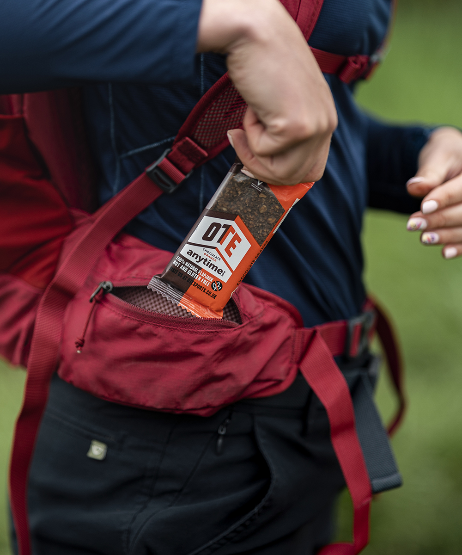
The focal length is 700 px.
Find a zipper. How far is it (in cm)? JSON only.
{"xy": [170, 317], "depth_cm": 51.2}
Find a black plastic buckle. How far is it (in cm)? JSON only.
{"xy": [364, 333], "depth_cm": 64.5}
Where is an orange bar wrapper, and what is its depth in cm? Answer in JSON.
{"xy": [225, 242], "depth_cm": 49.4}
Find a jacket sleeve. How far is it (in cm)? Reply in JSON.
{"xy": [392, 163], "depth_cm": 70.9}
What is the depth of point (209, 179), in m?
0.54
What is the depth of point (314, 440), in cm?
59.0
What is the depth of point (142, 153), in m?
0.55
